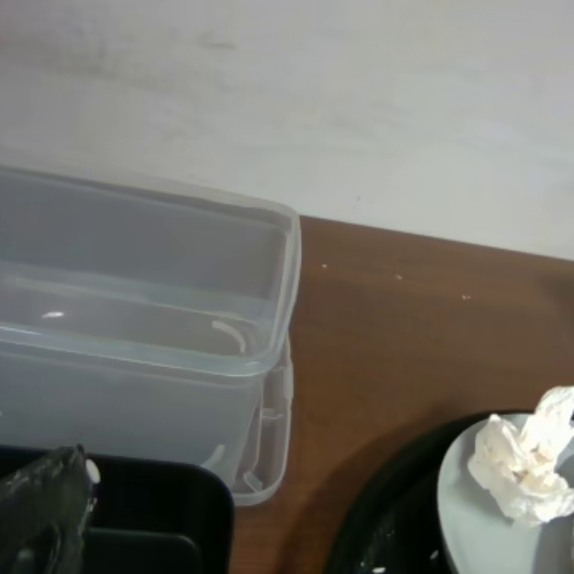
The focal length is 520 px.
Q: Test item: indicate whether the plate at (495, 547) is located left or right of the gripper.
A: Right
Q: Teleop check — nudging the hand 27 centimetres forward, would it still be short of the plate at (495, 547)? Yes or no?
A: No
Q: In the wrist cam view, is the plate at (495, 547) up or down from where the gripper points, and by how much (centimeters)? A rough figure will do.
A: Down: 18 centimetres
